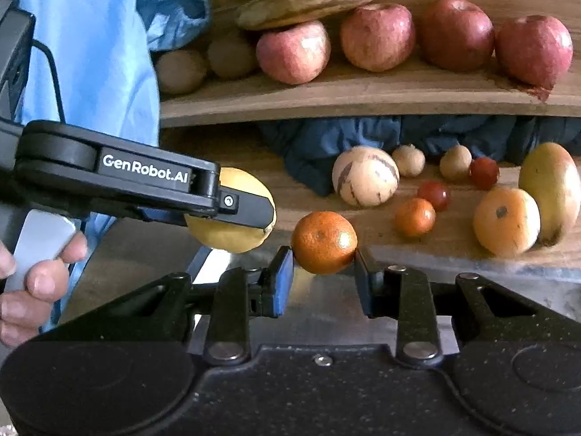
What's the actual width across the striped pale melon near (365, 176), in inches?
2.0 inches
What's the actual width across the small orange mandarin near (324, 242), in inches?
1.1 inches
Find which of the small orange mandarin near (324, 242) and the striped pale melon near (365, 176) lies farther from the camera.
the striped pale melon
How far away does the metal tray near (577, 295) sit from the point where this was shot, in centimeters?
16.0 centimeters
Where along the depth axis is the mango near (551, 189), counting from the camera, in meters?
0.190 meters
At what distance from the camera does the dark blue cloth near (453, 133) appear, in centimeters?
26.9 centimeters
